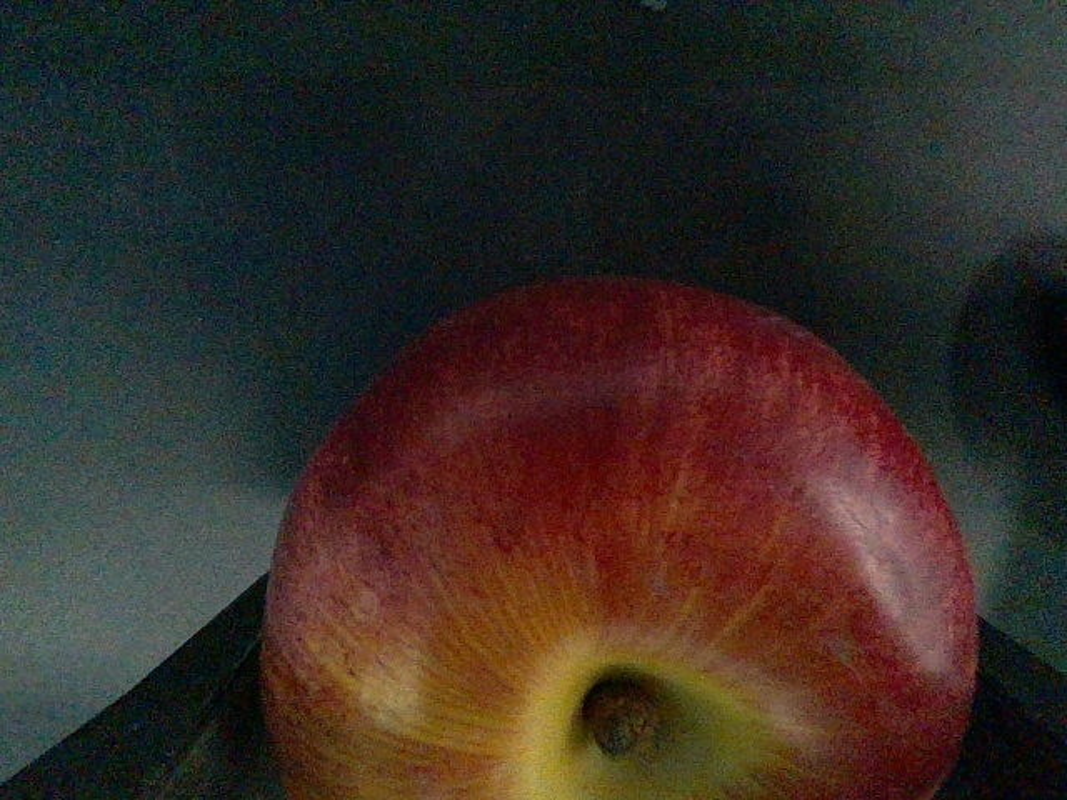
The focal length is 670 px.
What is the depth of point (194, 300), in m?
0.113
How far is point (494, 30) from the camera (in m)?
0.110
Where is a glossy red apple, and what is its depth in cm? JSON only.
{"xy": [621, 549], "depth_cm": 5.6}
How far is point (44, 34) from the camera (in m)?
0.105
